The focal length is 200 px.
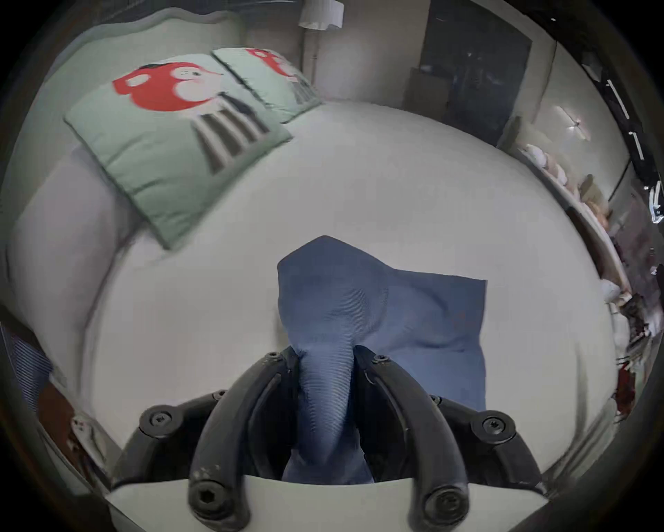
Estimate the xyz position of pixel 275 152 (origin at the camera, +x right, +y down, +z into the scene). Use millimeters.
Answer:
(-131, -258, 390)

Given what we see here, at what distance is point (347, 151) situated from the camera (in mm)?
413

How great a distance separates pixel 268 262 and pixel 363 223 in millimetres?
141

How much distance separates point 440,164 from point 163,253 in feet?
2.096

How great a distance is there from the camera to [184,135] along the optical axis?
20.2 cm

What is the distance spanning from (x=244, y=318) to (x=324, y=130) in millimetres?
554

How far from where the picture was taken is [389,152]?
1.429 ft

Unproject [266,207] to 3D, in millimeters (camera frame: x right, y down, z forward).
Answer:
(-101, -88, 281)

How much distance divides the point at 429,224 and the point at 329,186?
18.1 cm

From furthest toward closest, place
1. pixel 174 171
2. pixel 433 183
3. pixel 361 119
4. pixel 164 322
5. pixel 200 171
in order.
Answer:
pixel 361 119 > pixel 433 183 > pixel 200 171 > pixel 174 171 > pixel 164 322

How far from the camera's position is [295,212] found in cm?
27.8

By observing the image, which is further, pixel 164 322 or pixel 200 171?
pixel 200 171

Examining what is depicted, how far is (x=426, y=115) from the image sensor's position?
1246 mm

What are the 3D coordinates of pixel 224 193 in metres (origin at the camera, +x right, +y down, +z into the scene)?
(-0.183, -0.122, 0.287)

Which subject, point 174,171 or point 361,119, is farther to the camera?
point 361,119

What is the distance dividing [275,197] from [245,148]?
0.405ft

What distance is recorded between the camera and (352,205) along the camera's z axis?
29.6 cm

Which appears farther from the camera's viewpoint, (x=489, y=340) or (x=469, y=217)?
(x=469, y=217)

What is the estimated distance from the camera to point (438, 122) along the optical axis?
0.820 meters

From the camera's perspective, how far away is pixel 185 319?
6.90 inches

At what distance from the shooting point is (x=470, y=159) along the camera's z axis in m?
0.524

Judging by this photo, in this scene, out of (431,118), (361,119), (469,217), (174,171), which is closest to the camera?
(174,171)

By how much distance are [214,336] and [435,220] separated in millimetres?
352
